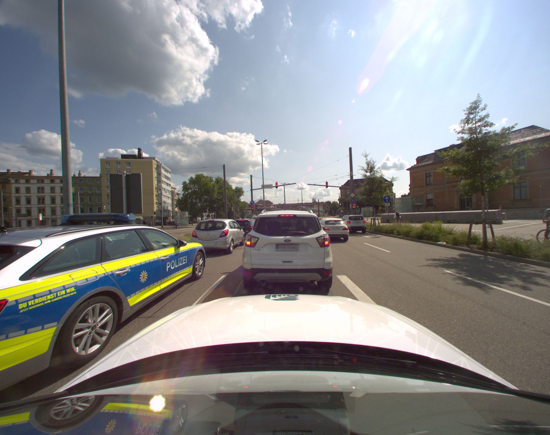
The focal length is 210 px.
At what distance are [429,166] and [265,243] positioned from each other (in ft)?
165

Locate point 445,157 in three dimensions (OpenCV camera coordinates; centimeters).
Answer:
(746, -260, 919)

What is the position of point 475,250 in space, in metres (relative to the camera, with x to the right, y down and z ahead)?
(7.73, 1.32, 8.08)

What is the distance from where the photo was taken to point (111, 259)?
2633mm

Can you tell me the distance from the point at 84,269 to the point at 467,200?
1922 inches

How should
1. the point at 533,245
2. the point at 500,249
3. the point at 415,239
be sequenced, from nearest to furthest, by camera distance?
the point at 533,245 → the point at 500,249 → the point at 415,239

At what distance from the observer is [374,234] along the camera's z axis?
1639 centimetres

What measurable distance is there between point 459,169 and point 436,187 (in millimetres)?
39526

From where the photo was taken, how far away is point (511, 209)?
2637 centimetres

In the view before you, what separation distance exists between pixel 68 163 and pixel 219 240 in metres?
4.93

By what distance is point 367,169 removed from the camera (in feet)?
65.9

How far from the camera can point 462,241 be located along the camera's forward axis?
30.6 feet

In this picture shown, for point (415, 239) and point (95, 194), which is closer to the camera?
point (415, 239)

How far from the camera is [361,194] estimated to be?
68.2ft

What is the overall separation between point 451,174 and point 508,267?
525 cm

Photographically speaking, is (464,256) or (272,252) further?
(464,256)

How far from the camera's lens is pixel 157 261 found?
11.2 ft

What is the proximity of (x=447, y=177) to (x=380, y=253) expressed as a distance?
5.11 metres

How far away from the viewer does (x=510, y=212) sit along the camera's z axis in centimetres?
2640

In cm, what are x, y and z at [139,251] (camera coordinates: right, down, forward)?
(-229, 58, 339)

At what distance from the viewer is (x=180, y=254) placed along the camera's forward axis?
4.25 meters

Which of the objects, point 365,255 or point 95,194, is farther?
point 95,194

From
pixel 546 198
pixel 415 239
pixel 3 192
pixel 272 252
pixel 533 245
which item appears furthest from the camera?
pixel 3 192
